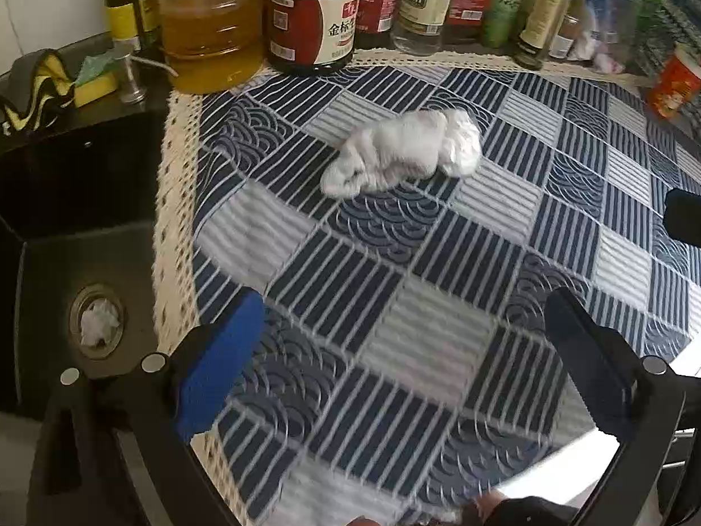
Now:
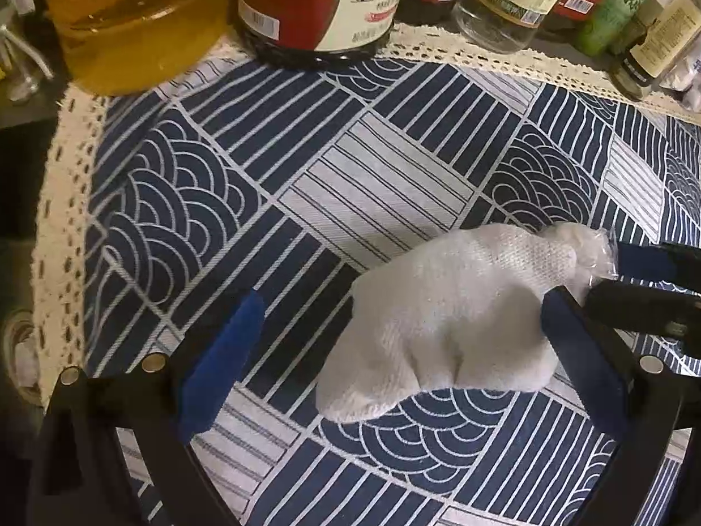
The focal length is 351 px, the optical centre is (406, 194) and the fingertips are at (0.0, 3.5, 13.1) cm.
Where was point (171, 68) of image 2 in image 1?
[236, 80]
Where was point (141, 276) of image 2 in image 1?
[234, 158]
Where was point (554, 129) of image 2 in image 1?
[459, 89]
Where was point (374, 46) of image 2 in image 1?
[345, 61]
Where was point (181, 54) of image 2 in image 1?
[241, 72]
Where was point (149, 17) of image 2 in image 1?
[225, 52]
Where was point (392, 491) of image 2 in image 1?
[368, 263]
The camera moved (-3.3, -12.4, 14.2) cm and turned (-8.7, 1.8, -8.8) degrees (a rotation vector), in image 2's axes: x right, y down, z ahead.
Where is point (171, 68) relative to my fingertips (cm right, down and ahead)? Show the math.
Match in image 1: (236, 80)
Lens distortion: too large to triangulate
Estimated depth: about 15.1 cm
Right of the camera: about -12.9 cm
Down from the camera: about -6.9 cm
From the fingertips = (right, down, depth) - fingertips = (-12.9, -6.9, 15.1) - (0.0, 3.5, 13.1) = (-12.9, -10.4, 2.0) cm
If I closed now, would that point be between the fingertips? no
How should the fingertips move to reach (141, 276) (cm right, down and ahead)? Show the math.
Match in image 1: (234, 158)
Lens distortion: too large to triangulate
Estimated depth: about 11.3 cm
Right of the camera: about -11.2 cm
Down from the camera: about 3.5 cm
From the fingertips = (right, down, depth) - fingertips = (-11.2, 3.5, 11.3) - (0.0, 3.5, 13.1) = (-11.2, 0.0, -1.8) cm
If I closed now, would that point be between the fingertips? no
